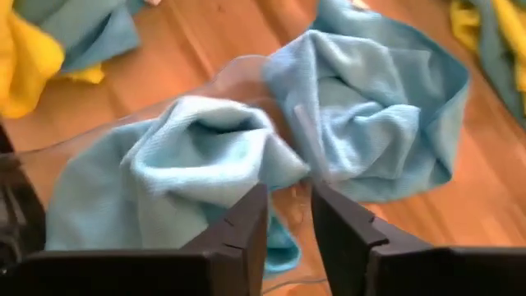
Query: If you read the photo like a line of Hebrew text, does the teal-blue microfiber towel at (362, 73) come before or after the middle?
Result: before
Query: After flipping this image so top swaps with bottom, is the teal-blue microfiber towel at (362, 73) on the right or left?
Result: right
